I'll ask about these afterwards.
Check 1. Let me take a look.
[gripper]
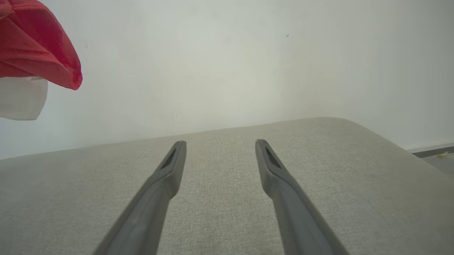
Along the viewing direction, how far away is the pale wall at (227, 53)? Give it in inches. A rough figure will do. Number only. 20
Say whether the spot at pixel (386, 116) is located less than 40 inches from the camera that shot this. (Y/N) Y.
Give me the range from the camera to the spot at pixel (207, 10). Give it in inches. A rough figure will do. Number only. 18
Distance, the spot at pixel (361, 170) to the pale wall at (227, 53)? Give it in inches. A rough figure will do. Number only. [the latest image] 17
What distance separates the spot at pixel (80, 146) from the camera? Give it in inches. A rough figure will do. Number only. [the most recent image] 24
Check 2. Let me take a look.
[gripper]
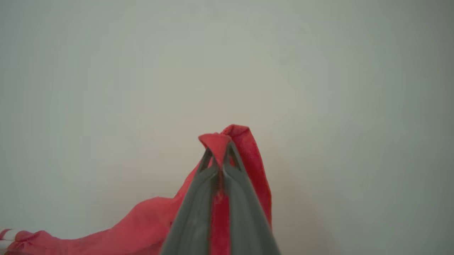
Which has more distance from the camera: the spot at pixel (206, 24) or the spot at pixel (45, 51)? spot at pixel (45, 51)
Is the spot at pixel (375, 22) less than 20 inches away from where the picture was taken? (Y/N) Y.
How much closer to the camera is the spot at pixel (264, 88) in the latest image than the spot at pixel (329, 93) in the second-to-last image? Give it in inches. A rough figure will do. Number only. 13
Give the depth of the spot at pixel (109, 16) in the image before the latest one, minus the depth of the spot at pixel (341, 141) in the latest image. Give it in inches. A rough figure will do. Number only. 8
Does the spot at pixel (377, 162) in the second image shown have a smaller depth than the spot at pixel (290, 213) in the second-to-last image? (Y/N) N.
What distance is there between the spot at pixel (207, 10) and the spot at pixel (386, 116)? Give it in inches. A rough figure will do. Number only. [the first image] 28
